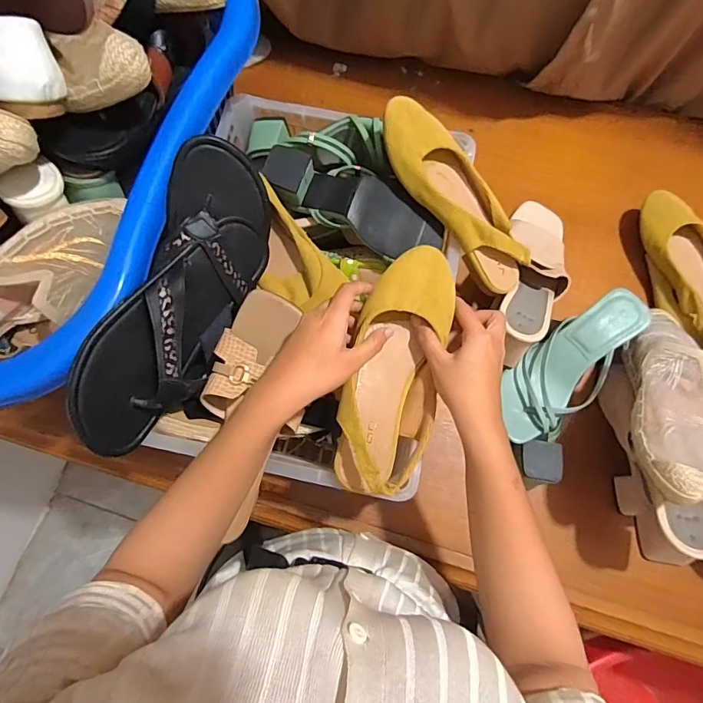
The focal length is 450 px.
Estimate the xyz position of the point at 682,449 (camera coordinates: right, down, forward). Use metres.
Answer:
(0.315, 0.093, 0.424)

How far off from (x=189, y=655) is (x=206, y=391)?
0.763ft

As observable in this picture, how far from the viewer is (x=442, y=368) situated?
0.40 meters

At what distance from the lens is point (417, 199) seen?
1.597ft

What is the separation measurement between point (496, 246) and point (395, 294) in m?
0.16

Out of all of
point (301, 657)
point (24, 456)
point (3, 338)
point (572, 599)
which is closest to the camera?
point (301, 657)

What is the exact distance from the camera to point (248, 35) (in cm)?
49.2

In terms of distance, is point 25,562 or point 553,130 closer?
point 553,130

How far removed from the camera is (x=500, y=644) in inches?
13.93

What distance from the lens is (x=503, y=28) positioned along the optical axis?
625 mm

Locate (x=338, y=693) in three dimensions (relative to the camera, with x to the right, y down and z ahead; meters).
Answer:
(-0.007, 0.168, 0.219)

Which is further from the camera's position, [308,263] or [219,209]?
[308,263]

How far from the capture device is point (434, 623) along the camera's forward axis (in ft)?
0.89

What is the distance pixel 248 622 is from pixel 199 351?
0.957 ft

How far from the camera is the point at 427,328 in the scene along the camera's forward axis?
42.1cm

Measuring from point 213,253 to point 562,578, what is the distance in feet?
1.85

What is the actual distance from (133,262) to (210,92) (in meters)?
0.21

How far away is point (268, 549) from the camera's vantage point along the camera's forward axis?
47.5 cm

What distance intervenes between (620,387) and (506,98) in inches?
20.36

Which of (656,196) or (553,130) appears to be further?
(553,130)

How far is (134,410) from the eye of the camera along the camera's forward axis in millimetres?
430

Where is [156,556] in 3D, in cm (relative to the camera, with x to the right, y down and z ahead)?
(-15.4, 16.2, 35.3)

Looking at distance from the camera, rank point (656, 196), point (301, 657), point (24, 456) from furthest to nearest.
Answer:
point (24, 456) → point (656, 196) → point (301, 657)
